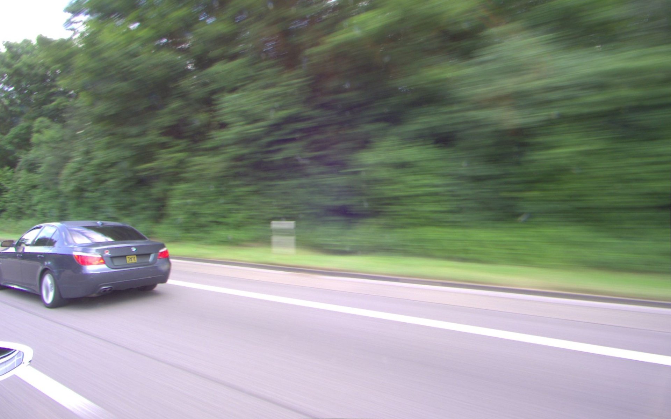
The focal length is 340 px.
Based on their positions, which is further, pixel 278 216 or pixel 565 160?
pixel 278 216

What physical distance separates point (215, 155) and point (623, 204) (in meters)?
16.2

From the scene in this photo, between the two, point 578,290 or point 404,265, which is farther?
point 404,265

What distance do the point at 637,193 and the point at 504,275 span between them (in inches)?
153

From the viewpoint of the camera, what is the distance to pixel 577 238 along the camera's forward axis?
8.69m

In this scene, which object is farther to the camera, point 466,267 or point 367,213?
point 367,213

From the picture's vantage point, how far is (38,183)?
29.5 meters

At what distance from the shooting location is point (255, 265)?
35.6ft

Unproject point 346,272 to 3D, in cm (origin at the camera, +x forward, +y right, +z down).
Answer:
(913, 29, 146)

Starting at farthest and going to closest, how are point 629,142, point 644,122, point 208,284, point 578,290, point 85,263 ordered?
point 629,142 → point 644,122 → point 208,284 → point 578,290 → point 85,263

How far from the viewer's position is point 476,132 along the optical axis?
33.2 ft

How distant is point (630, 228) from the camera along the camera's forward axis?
8297mm

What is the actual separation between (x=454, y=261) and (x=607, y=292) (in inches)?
132

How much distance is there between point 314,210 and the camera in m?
13.7

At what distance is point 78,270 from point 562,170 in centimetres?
1073

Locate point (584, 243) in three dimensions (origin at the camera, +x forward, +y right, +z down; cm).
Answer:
(862, 624, 68)

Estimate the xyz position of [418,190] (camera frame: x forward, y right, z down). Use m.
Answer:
(11.07, 2.66, -0.78)

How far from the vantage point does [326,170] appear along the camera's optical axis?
14578mm

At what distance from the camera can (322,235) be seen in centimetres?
1300

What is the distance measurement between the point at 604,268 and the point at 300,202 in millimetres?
10332

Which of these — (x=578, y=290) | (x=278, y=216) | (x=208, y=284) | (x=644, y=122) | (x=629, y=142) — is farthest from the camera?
(x=278, y=216)

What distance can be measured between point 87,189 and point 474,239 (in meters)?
25.2

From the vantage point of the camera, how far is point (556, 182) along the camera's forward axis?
9.31 m
